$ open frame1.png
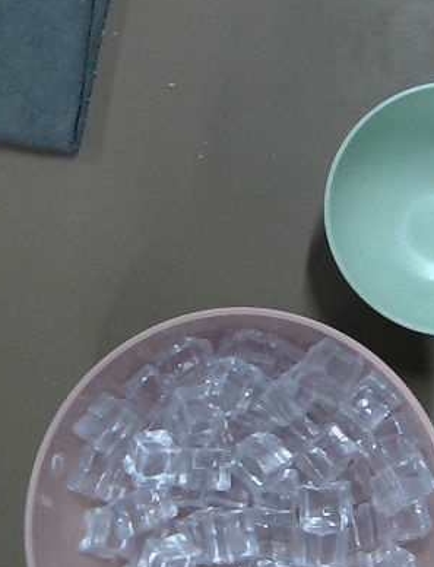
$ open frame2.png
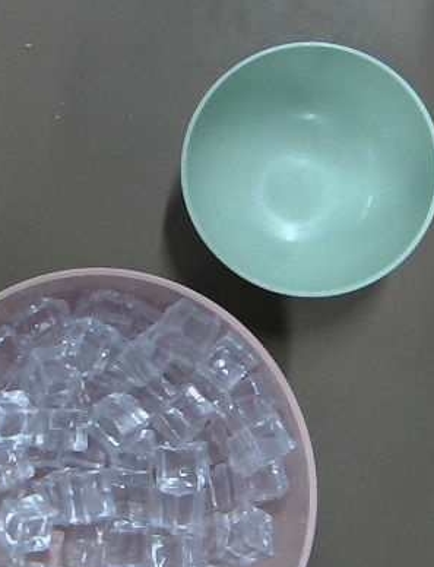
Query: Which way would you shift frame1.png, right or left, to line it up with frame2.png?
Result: left
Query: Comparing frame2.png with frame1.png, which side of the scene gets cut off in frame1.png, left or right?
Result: right
